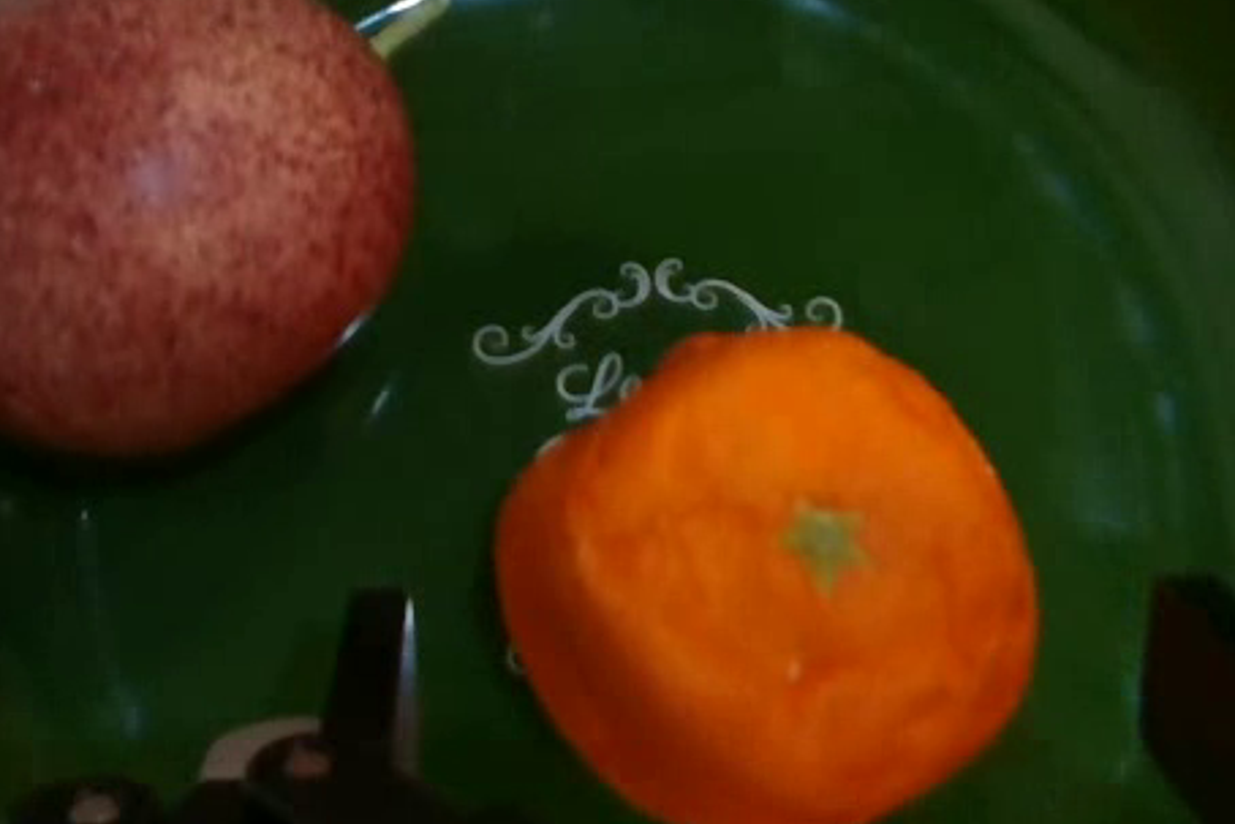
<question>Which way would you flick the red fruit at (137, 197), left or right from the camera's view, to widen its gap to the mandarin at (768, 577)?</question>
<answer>left</answer>
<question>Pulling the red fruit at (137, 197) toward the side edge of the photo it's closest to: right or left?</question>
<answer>left</answer>
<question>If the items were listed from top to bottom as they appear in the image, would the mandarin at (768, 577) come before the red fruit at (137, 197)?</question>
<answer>no</answer>
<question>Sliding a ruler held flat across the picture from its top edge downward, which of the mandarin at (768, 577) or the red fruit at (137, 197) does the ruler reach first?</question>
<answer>the red fruit</answer>
